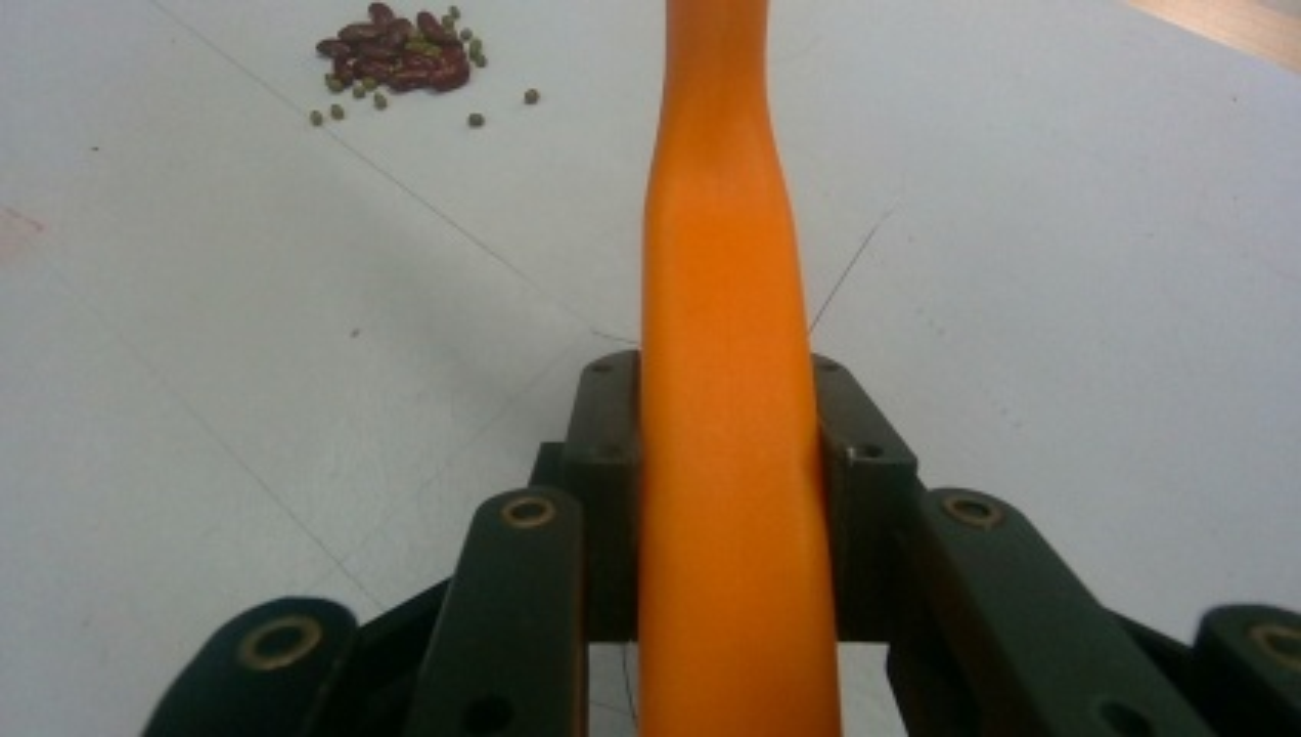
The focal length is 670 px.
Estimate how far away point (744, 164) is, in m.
0.110
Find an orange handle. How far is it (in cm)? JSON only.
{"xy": [734, 618], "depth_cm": 7.3}
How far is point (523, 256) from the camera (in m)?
0.212
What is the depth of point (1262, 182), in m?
0.249
